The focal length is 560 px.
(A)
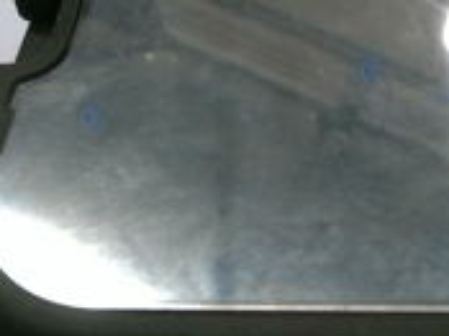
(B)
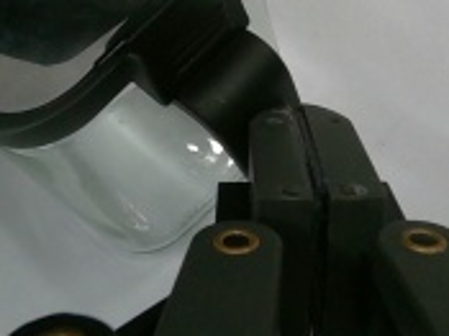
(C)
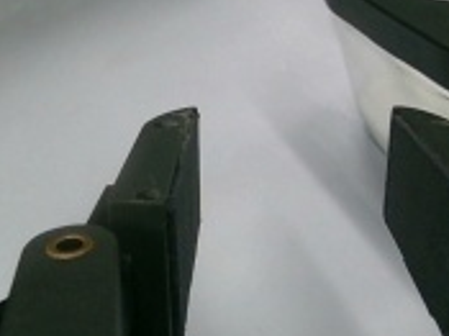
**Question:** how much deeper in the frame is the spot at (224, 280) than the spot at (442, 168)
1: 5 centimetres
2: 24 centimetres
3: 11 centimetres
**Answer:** 3

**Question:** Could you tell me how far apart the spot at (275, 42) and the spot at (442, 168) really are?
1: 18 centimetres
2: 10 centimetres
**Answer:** 1

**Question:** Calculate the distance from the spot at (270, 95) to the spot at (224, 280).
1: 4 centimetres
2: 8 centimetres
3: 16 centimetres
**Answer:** 2

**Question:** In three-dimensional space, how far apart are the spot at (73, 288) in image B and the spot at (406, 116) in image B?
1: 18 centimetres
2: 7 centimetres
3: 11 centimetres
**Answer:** 3

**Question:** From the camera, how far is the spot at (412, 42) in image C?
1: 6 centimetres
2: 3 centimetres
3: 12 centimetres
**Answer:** 3

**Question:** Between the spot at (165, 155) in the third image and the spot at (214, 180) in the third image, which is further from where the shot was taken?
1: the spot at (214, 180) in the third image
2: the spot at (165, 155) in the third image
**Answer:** 1

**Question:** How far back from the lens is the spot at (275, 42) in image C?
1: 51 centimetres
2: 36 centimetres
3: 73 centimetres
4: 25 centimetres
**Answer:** 4

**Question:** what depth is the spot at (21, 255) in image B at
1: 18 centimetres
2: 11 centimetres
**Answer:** 1

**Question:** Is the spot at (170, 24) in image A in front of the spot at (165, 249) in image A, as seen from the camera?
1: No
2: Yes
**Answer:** 1

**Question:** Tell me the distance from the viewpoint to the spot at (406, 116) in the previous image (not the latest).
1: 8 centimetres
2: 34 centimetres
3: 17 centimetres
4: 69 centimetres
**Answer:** 3

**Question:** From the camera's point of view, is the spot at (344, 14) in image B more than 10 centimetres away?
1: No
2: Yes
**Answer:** 2

